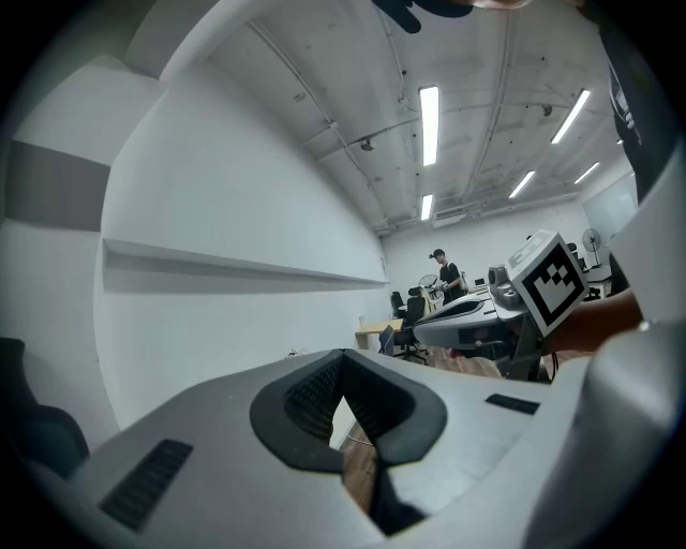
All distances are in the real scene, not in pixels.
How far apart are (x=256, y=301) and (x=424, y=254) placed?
4702mm

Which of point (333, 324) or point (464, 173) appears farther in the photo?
point (464, 173)

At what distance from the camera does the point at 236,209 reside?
741mm

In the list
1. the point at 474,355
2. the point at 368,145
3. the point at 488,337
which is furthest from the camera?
the point at 368,145

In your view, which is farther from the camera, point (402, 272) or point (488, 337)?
point (402, 272)

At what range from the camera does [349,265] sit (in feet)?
6.75

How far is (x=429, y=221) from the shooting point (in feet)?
14.58

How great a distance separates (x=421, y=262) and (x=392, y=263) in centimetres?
86.7

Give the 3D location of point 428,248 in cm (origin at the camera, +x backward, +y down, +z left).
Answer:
(-446.7, -71.7, -256.6)

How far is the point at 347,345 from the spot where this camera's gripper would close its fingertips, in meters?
1.93

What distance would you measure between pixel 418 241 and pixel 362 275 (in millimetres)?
3083

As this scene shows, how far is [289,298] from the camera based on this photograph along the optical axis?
119.8cm

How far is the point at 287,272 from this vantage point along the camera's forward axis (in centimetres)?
119.7

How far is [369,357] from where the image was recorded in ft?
0.31

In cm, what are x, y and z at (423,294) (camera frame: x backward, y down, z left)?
(-235.8, 34.6, -127.8)

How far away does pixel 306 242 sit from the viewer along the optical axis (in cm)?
127.9

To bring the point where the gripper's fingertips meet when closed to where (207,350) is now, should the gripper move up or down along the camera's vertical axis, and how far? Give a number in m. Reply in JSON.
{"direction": "down", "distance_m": 0.314}

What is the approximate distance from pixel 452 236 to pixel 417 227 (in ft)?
3.60

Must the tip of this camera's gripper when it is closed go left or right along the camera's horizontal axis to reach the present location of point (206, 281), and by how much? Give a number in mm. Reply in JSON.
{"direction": "left", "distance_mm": 684}

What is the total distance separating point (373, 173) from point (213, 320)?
303.9cm

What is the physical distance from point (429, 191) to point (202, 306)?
4.34 metres

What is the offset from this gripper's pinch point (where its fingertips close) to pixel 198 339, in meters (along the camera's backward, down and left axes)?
(-0.459, 0.256, 0.665)

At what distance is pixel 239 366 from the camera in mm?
710

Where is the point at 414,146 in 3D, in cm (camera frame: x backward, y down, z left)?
(-209.6, -203.1, -116.3)

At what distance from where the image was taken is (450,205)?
3774mm

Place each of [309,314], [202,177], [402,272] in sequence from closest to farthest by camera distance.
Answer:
1. [202,177]
2. [309,314]
3. [402,272]

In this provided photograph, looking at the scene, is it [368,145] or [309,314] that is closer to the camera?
[309,314]
